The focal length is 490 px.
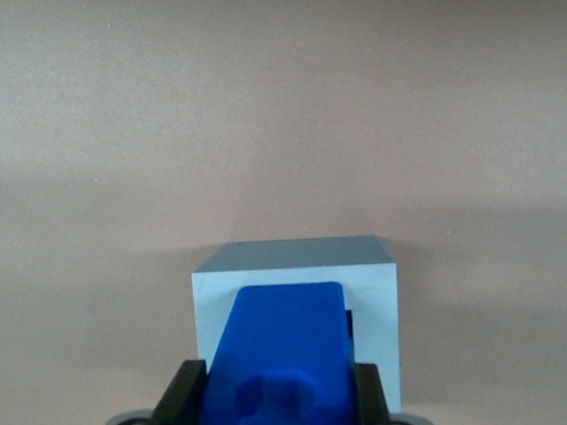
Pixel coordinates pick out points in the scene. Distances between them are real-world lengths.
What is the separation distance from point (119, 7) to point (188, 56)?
0.048m

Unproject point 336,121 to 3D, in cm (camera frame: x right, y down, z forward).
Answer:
(3.1, -5.3, 28.5)

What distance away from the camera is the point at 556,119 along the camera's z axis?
0.906ft

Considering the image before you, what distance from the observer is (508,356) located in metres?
0.294

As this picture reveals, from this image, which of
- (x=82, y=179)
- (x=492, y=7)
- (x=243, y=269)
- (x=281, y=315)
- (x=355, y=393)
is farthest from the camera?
(x=82, y=179)

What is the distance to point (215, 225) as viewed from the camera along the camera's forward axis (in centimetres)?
29.7

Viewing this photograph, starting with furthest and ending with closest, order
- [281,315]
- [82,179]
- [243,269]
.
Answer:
[82,179] > [243,269] > [281,315]

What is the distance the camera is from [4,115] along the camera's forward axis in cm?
29.8

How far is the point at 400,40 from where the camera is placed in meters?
0.277

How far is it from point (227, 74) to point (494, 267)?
19.5 cm

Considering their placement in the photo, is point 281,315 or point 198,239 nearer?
point 281,315

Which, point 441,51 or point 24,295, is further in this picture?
point 24,295

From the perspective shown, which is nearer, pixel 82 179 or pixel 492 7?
pixel 492 7

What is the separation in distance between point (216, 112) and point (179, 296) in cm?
11.3

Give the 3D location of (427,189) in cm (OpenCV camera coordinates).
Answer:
(8.5, -1.4, 28.6)

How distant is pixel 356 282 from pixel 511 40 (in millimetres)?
173

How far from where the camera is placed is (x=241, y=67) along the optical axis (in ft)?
0.936

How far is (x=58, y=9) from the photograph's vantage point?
0.289m

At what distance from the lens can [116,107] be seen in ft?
0.961

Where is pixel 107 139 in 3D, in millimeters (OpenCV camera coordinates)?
(-103, -43, 295)

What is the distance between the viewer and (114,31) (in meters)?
0.288

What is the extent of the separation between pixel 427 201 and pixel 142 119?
0.174 meters

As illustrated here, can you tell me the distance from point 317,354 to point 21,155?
9.04 inches
